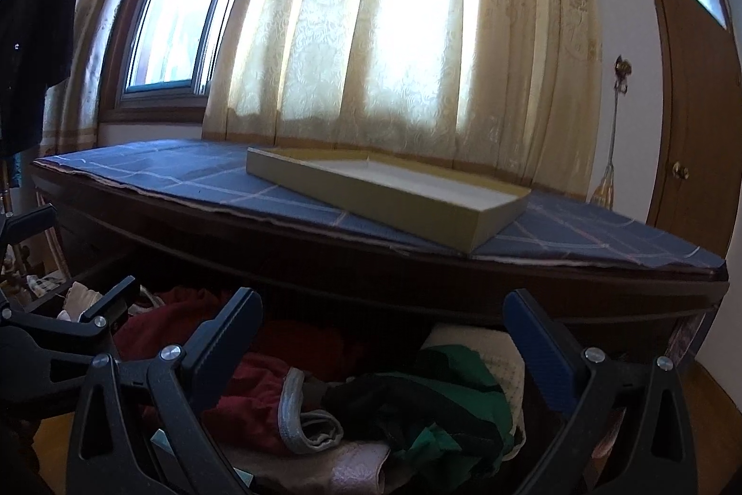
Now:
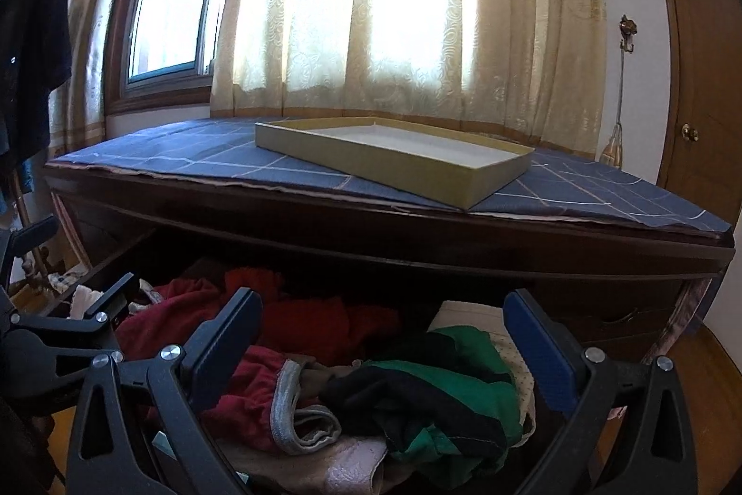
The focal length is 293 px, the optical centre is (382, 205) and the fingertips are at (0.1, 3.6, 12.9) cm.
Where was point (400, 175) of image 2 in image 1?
[399, 214]
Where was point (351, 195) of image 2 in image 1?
[347, 233]
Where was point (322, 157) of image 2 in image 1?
[315, 190]
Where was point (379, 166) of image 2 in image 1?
[377, 204]
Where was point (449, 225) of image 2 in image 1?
[449, 268]
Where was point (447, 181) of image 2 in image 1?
[449, 223]
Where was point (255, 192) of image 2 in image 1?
[244, 221]
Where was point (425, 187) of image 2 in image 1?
[425, 228]
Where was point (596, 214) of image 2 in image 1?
[597, 257]
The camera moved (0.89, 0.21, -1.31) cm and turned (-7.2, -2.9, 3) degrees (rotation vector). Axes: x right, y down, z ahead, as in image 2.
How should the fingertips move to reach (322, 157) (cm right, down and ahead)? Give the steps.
In image 1: (315, 190)
Lens distortion: small
With the camera's turn undone = (315, 190) rotated by (7.2, 2.9, -3) degrees = (328, 156)
Disparity in x = 328 - 322 = 6 px, too small to triangulate
Estimated depth ≈ 28.6 cm
Right of the camera ≈ -6.0 cm
Down from the camera ≈ -4.8 cm
Offset = (right, down, depth) - fingertips = (-6.0, -4.8, 28.6) - (0.1, 3.6, 12.9) = (-6.1, -8.4, 15.7) cm
Between the fingers? no
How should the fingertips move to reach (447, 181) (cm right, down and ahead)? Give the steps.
In image 1: (449, 223)
Lens distortion: small
With the camera's turn undone = (449, 223) rotated by (7.2, 2.9, -3) degrees = (465, 182)
Disparity in x = 465 - 447 = 18 px
Pixels from centre = 465 - 382 = 83 px
Depth = (focal length * move right - pixels from centre * move ahead) / disparity = (293 * 0.89 - 83 * (-1.31)) / 18 = (260.77 - (-108.73)) / 18 = 369.5 / 18 = 20.5 cm
Right of the camera = (x - centre x) * depth / focal length = (447 - 382) * 20.5 / 293 = 4.5 cm
Down from the camera = (y - centre y) * depth / focal length = (181 - 205) * 20.5 / 293 = -1.7 cm
Offset = (right, down, depth) - fingertips = (4.5, -1.7, 20.5) - (0.1, 3.6, 12.9) = (4.4, -5.3, 7.6) cm
Between the fingers? no
